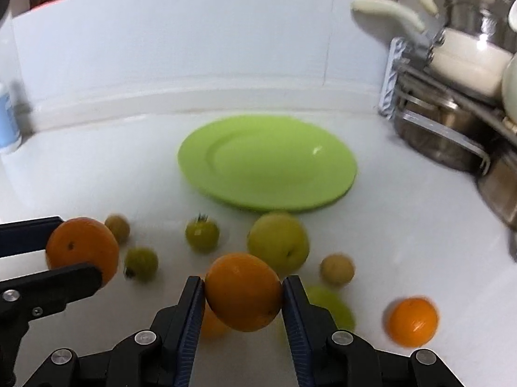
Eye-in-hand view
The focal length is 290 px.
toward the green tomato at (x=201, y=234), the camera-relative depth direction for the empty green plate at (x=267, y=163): closer
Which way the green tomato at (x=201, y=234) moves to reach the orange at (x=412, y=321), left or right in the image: right.
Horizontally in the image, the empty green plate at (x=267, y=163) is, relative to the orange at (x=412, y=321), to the left.
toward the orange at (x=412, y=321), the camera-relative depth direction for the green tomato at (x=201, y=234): closer
